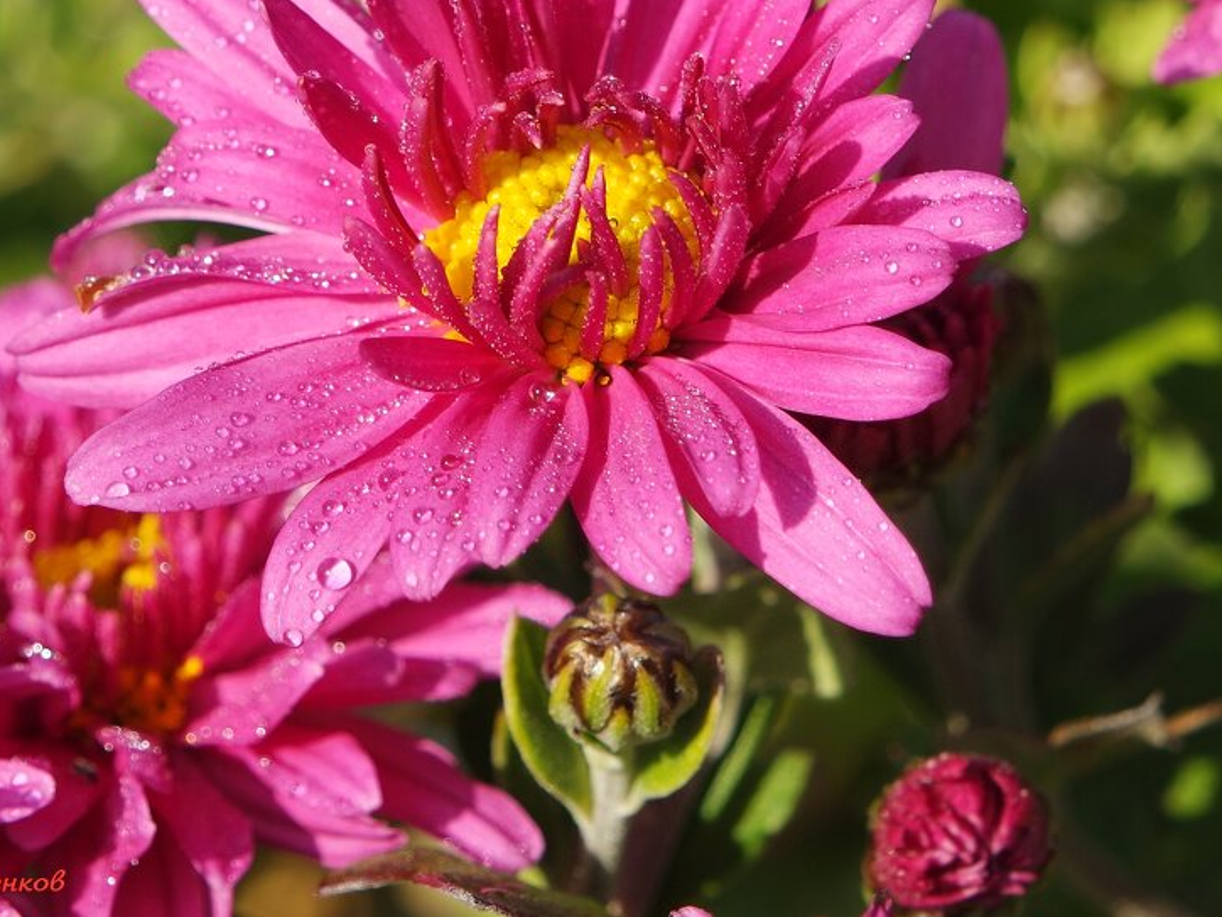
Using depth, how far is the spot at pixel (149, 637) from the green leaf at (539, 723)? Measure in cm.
Around 2.6 cm
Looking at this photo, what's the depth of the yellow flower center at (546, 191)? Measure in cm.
Around 18.8 cm
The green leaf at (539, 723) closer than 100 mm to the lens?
No
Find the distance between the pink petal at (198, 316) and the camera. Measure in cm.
Around 18.0 cm
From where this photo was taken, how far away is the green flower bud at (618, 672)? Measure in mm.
Around 172 mm
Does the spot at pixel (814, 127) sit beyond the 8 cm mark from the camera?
Yes
